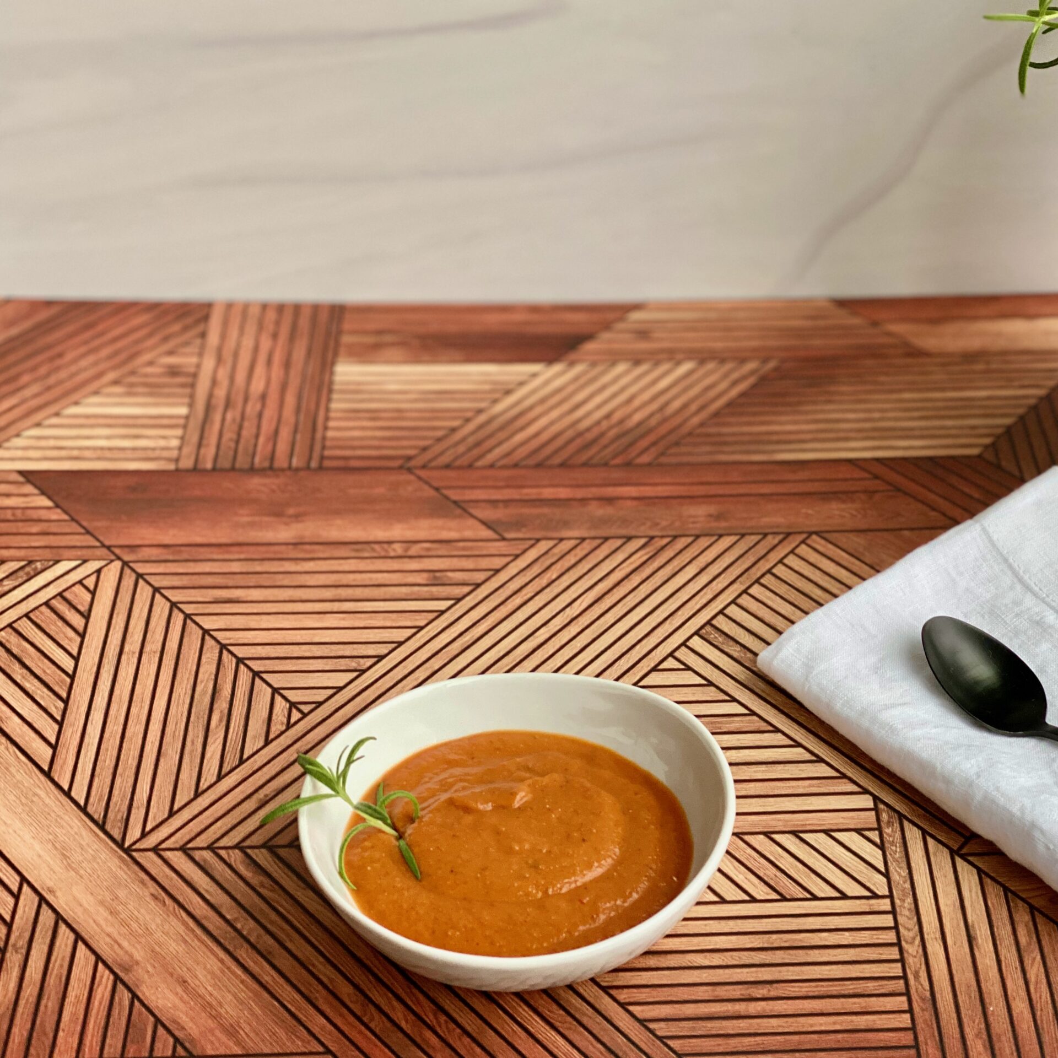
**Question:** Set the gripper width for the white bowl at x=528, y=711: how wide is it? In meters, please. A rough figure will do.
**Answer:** Close to 0.12 m.

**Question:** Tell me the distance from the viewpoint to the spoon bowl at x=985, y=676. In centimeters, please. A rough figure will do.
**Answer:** Somewhere near 65 cm.

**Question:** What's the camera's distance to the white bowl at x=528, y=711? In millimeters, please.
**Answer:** That's 617 mm.

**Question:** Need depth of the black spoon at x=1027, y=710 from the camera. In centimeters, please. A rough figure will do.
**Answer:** I'd say 64 cm.

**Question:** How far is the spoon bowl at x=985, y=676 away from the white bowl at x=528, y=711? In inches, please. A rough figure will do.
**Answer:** Straight line: 5 in.

